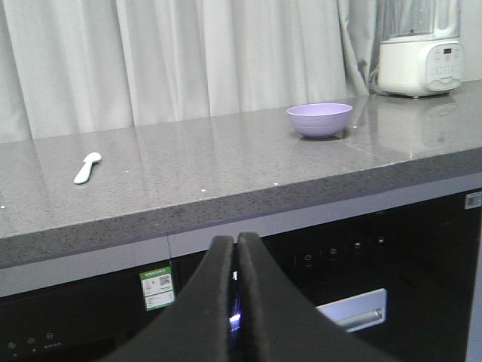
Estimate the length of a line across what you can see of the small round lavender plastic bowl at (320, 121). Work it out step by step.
Real size ≈ 11.5 cm
Edge pixels: (291, 121), (349, 121)
Size in the image = 349 - 291 = 58 px
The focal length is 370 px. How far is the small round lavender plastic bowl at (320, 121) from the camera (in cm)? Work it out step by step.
Distance from the camera = focal length × real size / size in the image = 370 × 11.5 / 58 = 73.4 cm
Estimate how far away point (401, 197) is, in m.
0.642
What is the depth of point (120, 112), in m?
1.085
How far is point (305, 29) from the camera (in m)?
1.189
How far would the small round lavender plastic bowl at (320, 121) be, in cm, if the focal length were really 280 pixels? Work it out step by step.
Distance from the camera = focal length × real size / size in the image = 280 × 11.5 / 58 = 55.5 cm
